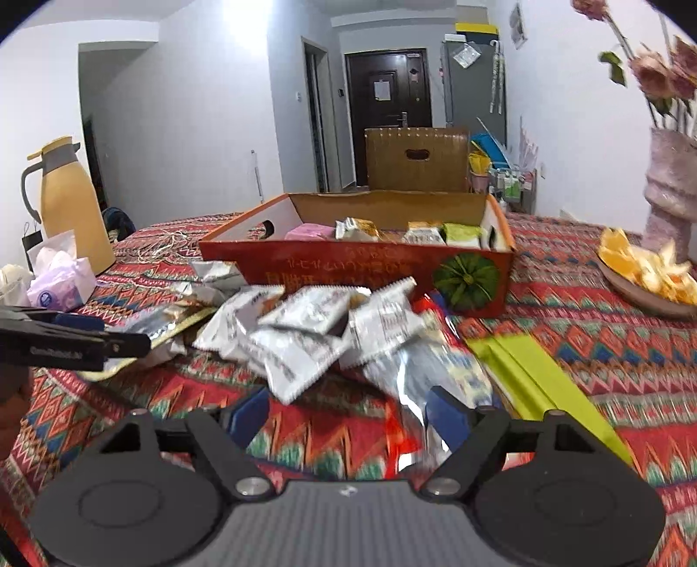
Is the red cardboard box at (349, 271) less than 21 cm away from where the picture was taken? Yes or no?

no

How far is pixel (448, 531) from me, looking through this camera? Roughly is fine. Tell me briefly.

Estimated at 4 cm.

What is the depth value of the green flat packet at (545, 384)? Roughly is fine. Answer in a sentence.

That's 17 cm.

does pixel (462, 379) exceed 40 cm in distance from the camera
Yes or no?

no

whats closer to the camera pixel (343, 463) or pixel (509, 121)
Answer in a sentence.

It looks like pixel (343, 463) is nearer.

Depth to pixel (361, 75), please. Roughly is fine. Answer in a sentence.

That's 364 cm.

